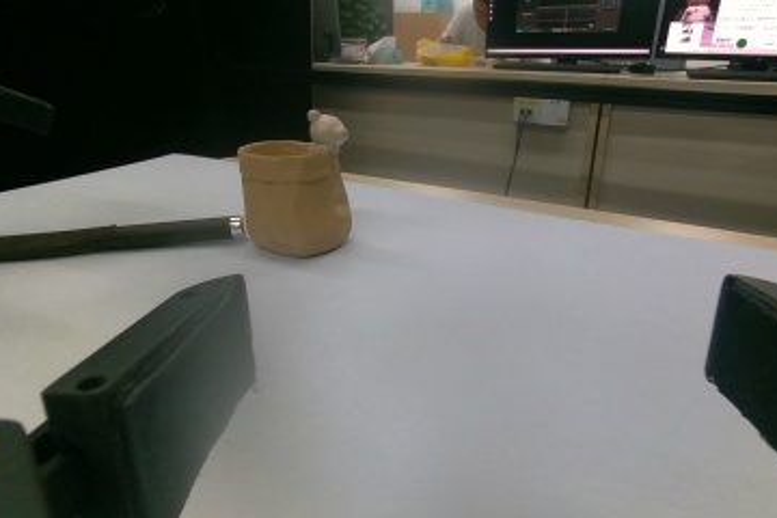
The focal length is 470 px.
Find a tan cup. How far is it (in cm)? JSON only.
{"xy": [296, 206], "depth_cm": 34.6}
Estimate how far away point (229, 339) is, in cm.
7.7
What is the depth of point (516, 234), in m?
0.411
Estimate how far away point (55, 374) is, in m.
0.233
